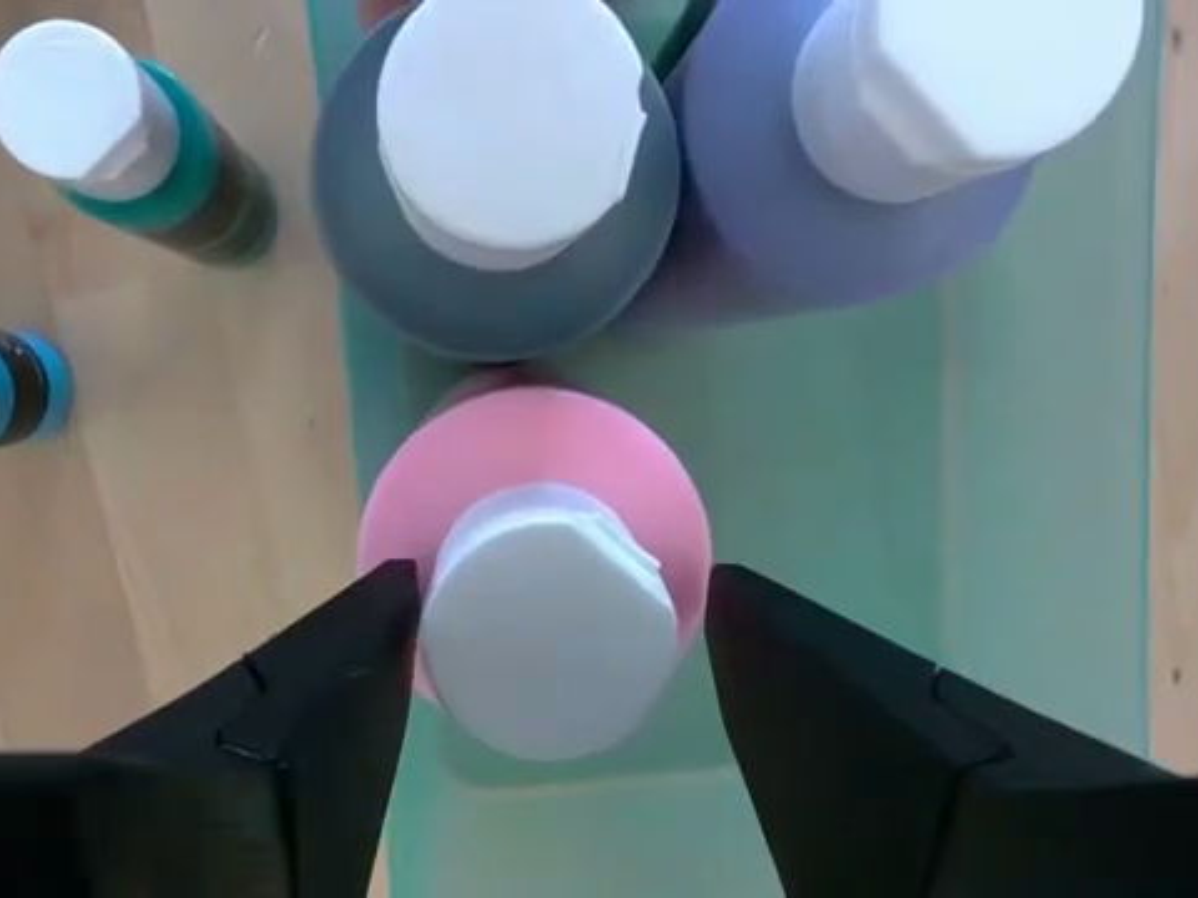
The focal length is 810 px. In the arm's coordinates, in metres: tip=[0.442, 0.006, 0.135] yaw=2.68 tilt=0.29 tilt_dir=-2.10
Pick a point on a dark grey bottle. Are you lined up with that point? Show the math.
Dark grey bottle: pixel (495, 213)
Where the gripper would land: (558, 598)
Gap right in the image ≈ -0.009 m
Gap up in the image ≈ 0.045 m
Image right, in the arm's axes = (cos(yaw), sin(yaw)) = (cos(2.68), sin(2.68)) = (-0.895, 0.445)
Image up, in the arm's axes = (-sin(yaw), cos(yaw)) = (-0.445, -0.895)
Move = gap right × image right + gap up × image up = -0.009 × (-0.895, 0.445) + 0.045 × (-0.445, -0.895) = (-0.012, -0.044) m
Goal = tip + move = (0.442, 0.006) + (-0.012, -0.044) = (0.430, -0.038) m
Length of the move = √((-0.012)² + (-0.044)²) = 0.046 m
Lined up (within 0.02 m)? 0.046 ≥ 0.02, so no
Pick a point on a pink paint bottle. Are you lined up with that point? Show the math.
Pink paint bottle: pixel (535, 540)
Where the gripper would land: (558, 598)
Gap right in the image ≈ -0.005 m
Gap up in the image ≈ 0.012 m
Image right, in the arm's axes = (cos(yaw), sin(yaw)) = (cos(2.68), sin(2.68)) = (-0.895, 0.445)
Image up, in the arm's axes = (-sin(yaw), cos(yaw)) = (-0.445, -0.895)
Move = gap right × image right + gap up × image up = -0.005 × (-0.895, 0.445) + 0.012 × (-0.445, -0.895) = (-0.001, -0.013) m
Goal = tip + move = (0.442, 0.006) + (-0.001, -0.013) = (0.441, -0.007) m
Length of the move = √((-0.001)² + (-0.013)²) = 0.013 m
Lined up (within 0.02 m)? 0.013 < 0.02, so yes
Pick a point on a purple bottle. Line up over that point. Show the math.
Purple bottle: pixel (852, 173)
Where the gripper would land: (558, 598)
Gap right in the image ≈ 0.035 m
Gap up in the image ≈ 0.054 m
Image right, in the arm's axes = (cos(yaw), sin(yaw)) = (cos(2.68), sin(2.68)) = (-0.895, 0.445)
Image up, in the arm's axes = (-sin(yaw), cos(yaw)) = (-0.445, -0.895)
Move = gap right × image right + gap up × image up = 0.035 × (-0.895, 0.445) + 0.054 × (-0.445, -0.895) = (-0.055, -0.033) m
Goal = tip + move = (0.442, 0.006) + (-0.055, -0.033) = (0.387, -0.027) m
Length of the move = √((-0.055)² + (-0.033)²) = 0.064 m
Lined up to begin with (within 0.02 m)? 0.064 ≥ 0.02, so no
